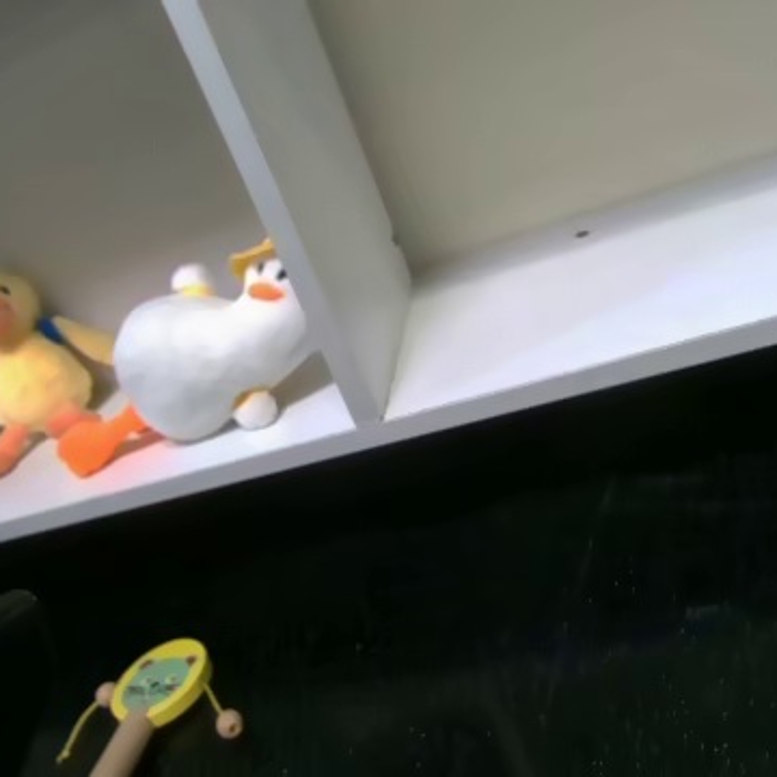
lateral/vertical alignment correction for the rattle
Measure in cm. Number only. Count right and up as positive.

[-11.2, -21.1]

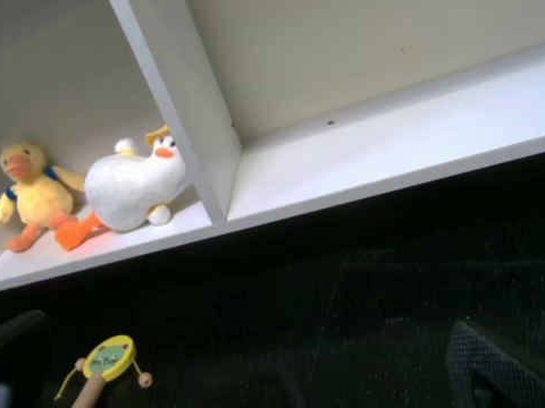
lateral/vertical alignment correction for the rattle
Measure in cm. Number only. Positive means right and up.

[-11.3, -21.2]

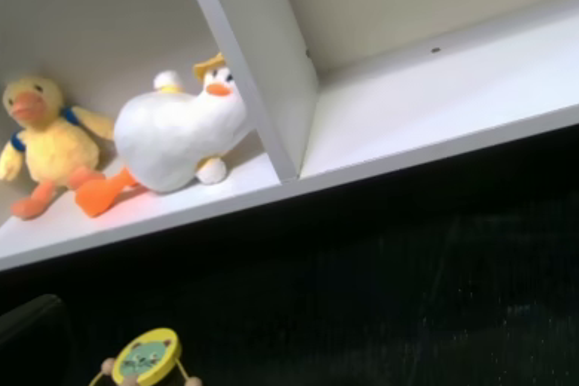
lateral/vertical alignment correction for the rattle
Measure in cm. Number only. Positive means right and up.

[-11.2, -21.1]

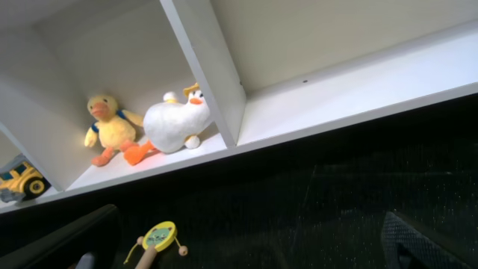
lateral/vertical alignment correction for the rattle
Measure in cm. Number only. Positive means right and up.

[-11.2, -21.1]

